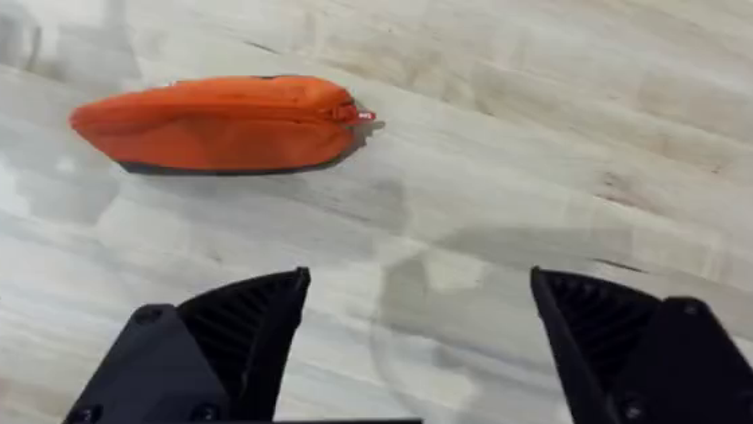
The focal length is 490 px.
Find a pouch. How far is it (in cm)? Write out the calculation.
Position in the image: (215, 124)
Edge pixels: (222, 77), (222, 172)
Size in pixels = 172 − 77 = 95 px
Actual size ≈ 8.4 cm
Depth = focal length × actual size ÷ size in pixels = 490 × 8.4 ÷ 95 = 43.3 cm
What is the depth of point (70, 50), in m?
0.481
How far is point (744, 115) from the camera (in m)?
0.477
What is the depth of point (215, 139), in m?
0.414
